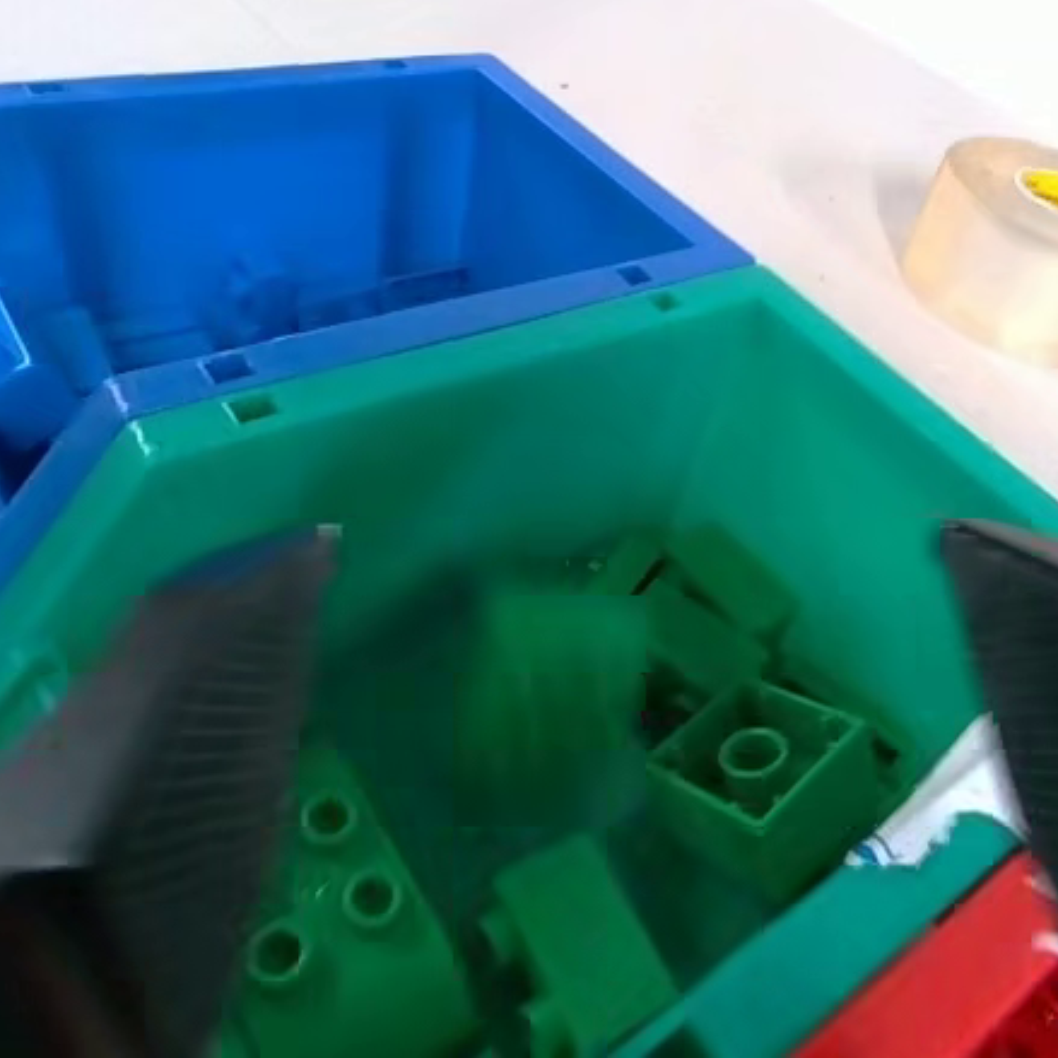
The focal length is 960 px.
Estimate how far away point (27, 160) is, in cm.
21.7
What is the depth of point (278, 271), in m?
0.267
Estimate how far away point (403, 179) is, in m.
0.277
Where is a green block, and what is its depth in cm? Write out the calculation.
Pixel: (765, 782)
Opposite edges: (703, 853), (837, 712)
Size in the image = sqrt((837 - 703)^2 + (853 - 712)^2) = 195 px
Real size ≈ 3.8 cm
Depth = focal length * real size / size in the image = 960 * 3.8 / 195 = 18.7 cm
